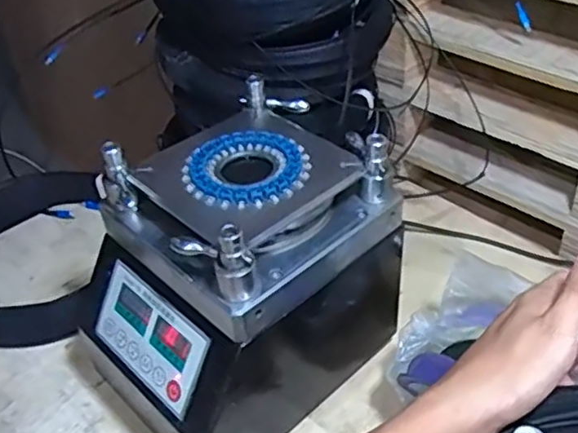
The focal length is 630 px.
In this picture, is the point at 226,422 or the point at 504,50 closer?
the point at 226,422

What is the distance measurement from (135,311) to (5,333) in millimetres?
272

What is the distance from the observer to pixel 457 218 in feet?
3.115

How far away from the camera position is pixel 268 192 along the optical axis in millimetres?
572

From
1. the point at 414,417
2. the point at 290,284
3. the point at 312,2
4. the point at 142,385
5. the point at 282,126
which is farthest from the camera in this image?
the point at 312,2

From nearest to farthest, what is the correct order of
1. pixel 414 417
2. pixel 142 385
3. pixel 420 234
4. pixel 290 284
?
pixel 414 417, pixel 290 284, pixel 142 385, pixel 420 234

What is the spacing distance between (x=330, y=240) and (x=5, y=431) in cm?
43.6

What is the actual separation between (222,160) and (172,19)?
34.6 centimetres

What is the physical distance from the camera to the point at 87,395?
2.479ft

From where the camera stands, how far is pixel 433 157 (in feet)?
3.829

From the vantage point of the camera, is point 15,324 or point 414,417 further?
point 15,324

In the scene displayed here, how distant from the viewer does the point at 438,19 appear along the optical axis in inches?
40.05

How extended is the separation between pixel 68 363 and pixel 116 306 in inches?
7.74

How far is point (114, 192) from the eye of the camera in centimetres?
61.0

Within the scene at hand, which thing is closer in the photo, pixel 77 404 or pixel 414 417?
pixel 414 417

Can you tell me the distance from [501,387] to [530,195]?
72.3 centimetres

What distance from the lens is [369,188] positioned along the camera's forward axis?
604mm

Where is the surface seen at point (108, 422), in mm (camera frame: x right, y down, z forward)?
(-200, 230, 723)

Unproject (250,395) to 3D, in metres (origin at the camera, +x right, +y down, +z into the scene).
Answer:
(-0.042, 0.200, 0.710)

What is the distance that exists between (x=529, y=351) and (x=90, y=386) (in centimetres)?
57.0

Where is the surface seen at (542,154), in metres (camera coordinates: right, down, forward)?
(0.386, -0.095, 0.938)

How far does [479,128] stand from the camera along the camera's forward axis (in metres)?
0.953

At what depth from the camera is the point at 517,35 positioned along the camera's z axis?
3.084ft
